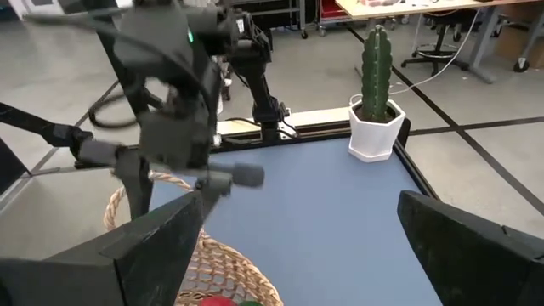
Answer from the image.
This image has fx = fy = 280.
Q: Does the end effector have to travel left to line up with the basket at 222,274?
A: Yes
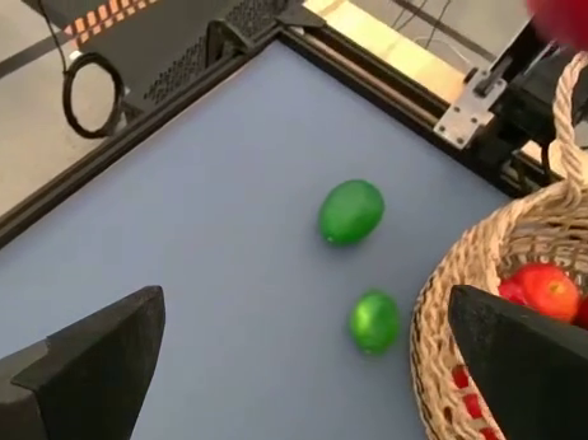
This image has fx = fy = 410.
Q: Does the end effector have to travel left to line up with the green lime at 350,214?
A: No
